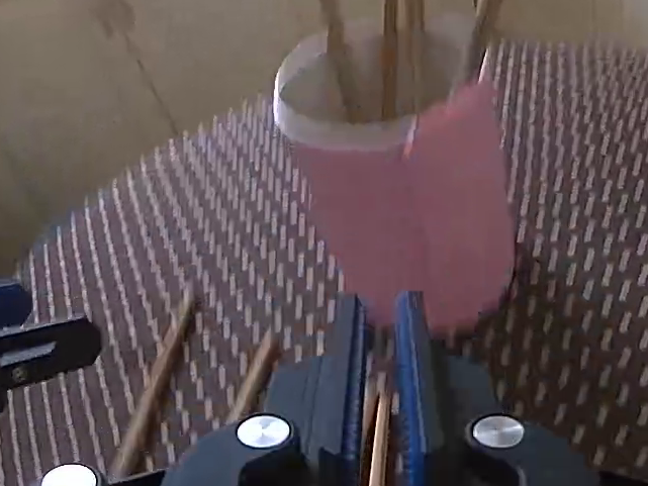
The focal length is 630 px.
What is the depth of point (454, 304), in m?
0.25
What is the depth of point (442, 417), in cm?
8.4
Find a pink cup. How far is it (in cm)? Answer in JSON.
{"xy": [405, 199], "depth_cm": 20.7}
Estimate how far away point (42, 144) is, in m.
1.13
